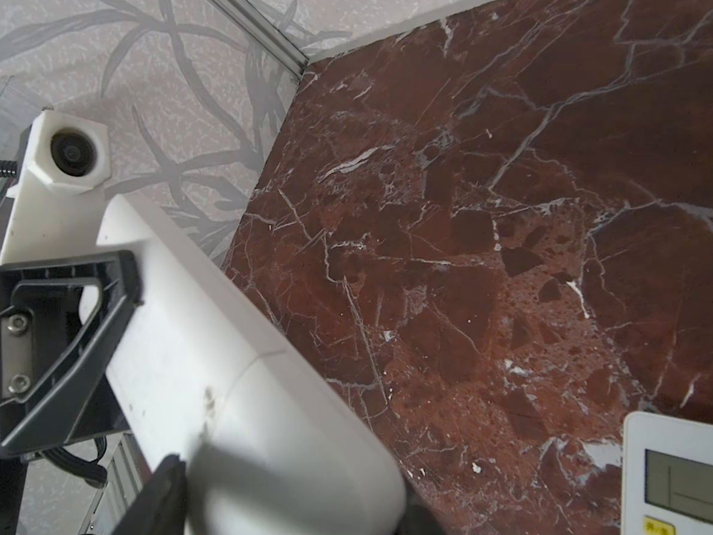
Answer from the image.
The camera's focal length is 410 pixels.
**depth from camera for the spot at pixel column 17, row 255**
6.3in

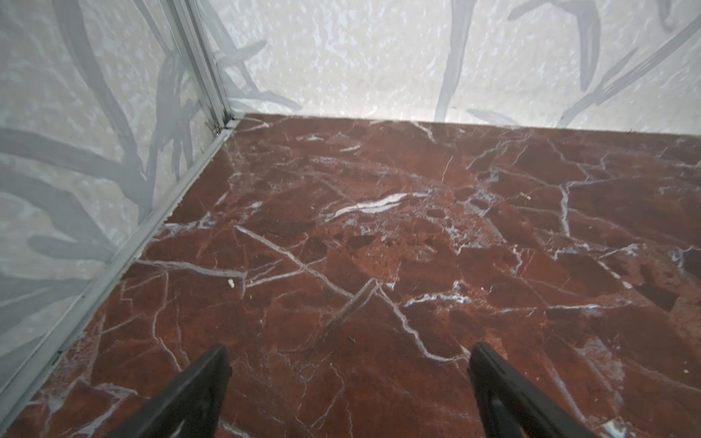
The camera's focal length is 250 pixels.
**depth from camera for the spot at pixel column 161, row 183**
13.7in

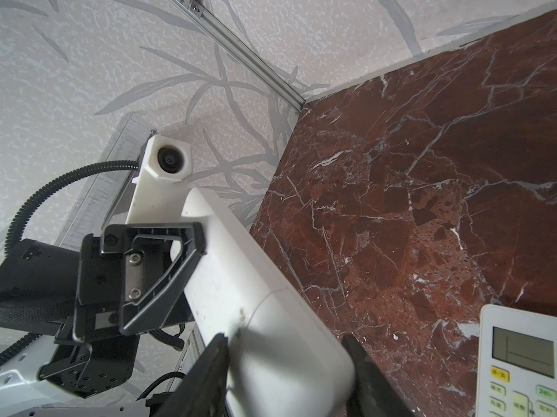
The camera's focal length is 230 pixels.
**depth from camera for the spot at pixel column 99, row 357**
8.8in

